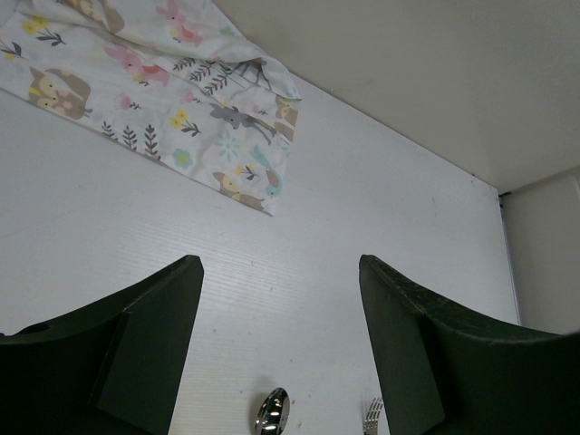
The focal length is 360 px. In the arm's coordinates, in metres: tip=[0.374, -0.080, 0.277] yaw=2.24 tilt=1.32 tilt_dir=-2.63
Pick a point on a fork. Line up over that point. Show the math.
Fork: at (372, 421)
Spot straight below the gripper: (144, 322)
Offset right in the picture ≈ 0.307 m
Offset up in the picture ≈ -0.112 m
Picture right, in the arm's axes = (cos(yaw), sin(yaw)) = (cos(2.24), sin(2.24)) = (-0.620, 0.784)
Picture up, in the arm's axes = (-sin(yaw), cos(yaw)) = (-0.784, -0.620)
Move = offset right × picture right + offset up × picture up = 0.307 × (-0.620, 0.784) + (-0.112) × (-0.784, -0.620) = (-0.103, 0.310) m
New position = tip + move = (0.374, -0.080) + (-0.103, 0.310) = (0.271, 0.230) m
Distance to move = √((-0.103)² + 0.310²) = 0.327 m
Lined up already (within 0.02 m)? 0.327 ≥ 0.02, so no
